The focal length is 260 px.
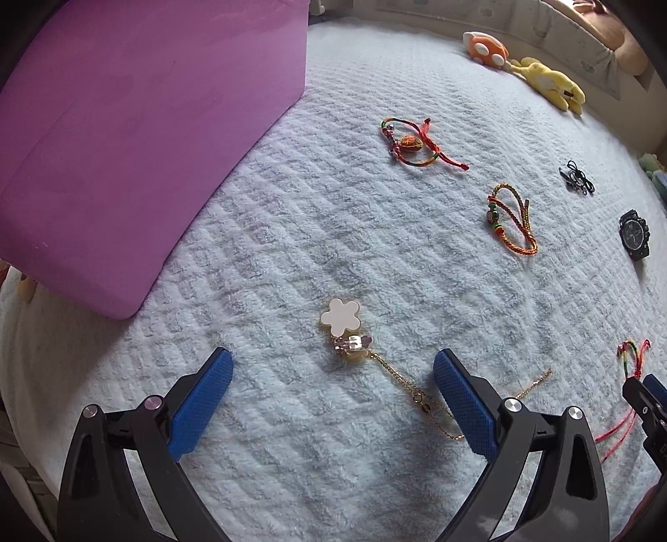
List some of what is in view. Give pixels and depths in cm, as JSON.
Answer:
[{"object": "white quilted blanket", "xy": [333, 233], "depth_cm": 15.1}]

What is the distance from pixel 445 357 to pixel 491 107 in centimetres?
35.1

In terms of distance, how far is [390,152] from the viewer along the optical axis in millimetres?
185

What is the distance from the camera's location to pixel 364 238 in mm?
149

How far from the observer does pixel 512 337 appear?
11.8cm

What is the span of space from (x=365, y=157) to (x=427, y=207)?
0.064m

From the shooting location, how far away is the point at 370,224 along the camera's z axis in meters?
0.153

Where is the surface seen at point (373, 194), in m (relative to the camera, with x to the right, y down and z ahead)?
(0.027, -0.057, 0.164)

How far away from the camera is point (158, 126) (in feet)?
0.293

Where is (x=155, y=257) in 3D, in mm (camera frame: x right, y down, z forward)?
(-111, -14, 131)

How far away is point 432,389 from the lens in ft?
0.358

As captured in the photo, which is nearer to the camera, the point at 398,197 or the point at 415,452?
the point at 415,452

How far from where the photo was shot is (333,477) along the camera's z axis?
0.302 feet

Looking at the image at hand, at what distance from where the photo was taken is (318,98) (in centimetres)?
23.4

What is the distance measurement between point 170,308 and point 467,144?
10.92 inches

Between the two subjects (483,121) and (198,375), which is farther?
(483,121)

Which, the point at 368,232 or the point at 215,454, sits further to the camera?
the point at 368,232

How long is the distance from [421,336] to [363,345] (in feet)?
0.100
